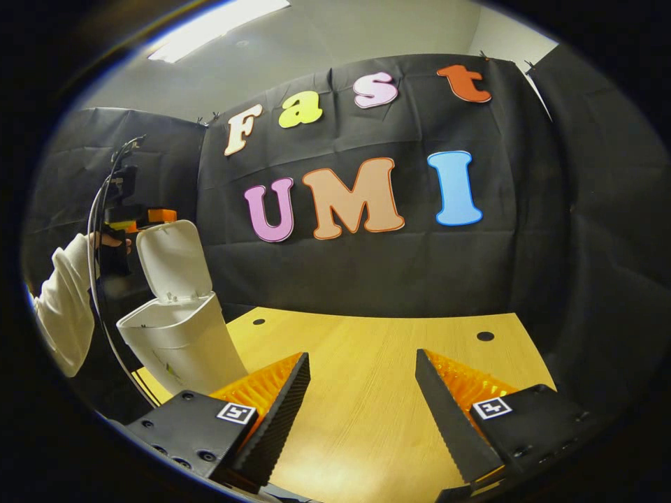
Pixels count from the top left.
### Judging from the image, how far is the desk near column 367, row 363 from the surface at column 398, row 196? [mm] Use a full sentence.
The desk near column 367, row 363 and the surface at column 398, row 196 are 621mm apart.

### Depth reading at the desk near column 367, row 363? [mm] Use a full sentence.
The desk near column 367, row 363 is at a depth of 543mm.

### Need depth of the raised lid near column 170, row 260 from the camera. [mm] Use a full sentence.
Along the camera's viewing axis, the raised lid near column 170, row 260 is 418mm out.

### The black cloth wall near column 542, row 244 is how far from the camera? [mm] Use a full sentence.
In this image, the depth of the black cloth wall near column 542, row 244 is roughly 564mm.

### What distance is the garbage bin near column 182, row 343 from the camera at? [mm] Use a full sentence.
The garbage bin near column 182, row 343 appears at a camera distance of 309mm.

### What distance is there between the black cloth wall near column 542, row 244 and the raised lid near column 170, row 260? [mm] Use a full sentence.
The estimated distance from the raised lid near column 170, row 260 to the black cloth wall near column 542, row 244 is 1105mm.

